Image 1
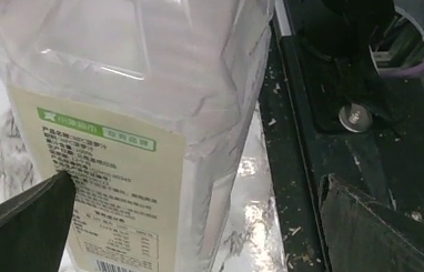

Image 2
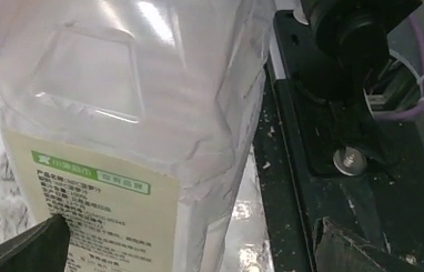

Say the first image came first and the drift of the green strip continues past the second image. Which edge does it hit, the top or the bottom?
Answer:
The bottom.
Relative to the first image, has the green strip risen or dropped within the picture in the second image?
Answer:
Dropped.
